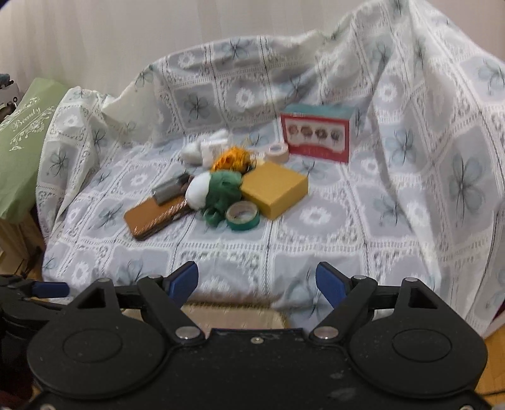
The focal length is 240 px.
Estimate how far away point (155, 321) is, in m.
0.06
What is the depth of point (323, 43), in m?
0.43
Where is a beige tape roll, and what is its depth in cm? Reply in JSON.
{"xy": [277, 152], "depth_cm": 45.1}
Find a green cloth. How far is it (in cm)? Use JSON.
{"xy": [222, 192], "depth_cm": 33.3}
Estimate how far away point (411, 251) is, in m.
0.25
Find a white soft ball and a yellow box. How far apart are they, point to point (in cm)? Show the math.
White soft ball: pixel (198, 191), depth: about 32.6 cm
Yellow box: pixel (274, 189), depth: about 33.9 cm
Difference across the image: about 10.7 cm
Depth difference = 33.9 - 32.6 = 1.3 cm
Distance = sqrt(difference across the image^2 + depth difference^2) = sqrt(10.7^2 + 1.3^2) = 10.8 cm
